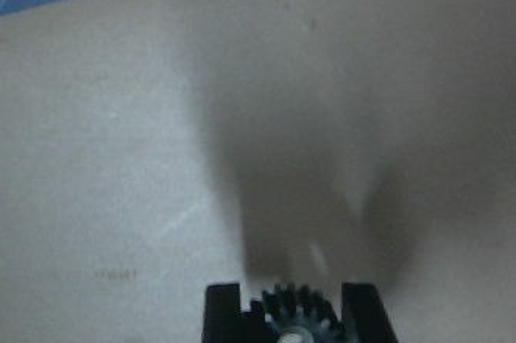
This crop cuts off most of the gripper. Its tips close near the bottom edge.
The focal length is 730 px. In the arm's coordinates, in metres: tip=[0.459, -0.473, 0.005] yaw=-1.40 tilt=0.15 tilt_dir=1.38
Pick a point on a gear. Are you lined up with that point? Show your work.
Gear: pixel (298, 332)
Where the gripper would land: (290, 329)
Error right in the image ≈ 0.003 m
Error up in the image ≈ 0.004 m
Image right, in the arm's axes = (cos(yaw), sin(yaw)) = (cos(-1.40), sin(-1.40)) = (0.170, -0.985)
Image up, in the arm's axes = (-sin(yaw), cos(yaw)) = (0.985, 0.170)
Move = error right × image right + error up × image up = 0.003 × (0.170, -0.985) + 0.004 × (0.985, 0.170) = (0.004, -0.002) m
Target = tip + move = (0.459, -0.473) + (0.004, -0.002) = (0.463, -0.475) m
Distance to move = √(0.004² + (-0.002)²) = 0.004 m
Lined up (within 0.02 m)? 0.004 < 0.02, so yes
